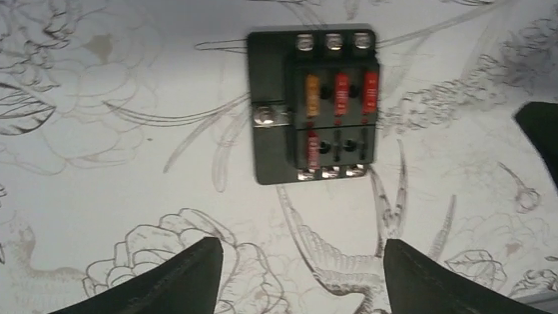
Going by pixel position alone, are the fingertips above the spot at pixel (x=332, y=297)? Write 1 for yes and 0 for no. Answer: 1.
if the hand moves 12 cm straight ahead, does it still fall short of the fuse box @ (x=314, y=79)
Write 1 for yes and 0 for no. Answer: 0
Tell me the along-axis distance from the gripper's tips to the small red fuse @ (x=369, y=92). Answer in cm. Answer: 8.5 cm.
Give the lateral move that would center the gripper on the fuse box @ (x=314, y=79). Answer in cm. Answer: 1.1 cm to the right.
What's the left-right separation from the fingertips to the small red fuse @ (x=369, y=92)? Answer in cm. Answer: 3.9 cm to the right.
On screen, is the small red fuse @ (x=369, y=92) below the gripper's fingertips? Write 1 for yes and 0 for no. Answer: 0.
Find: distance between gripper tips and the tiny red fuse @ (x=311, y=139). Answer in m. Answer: 0.074 m.
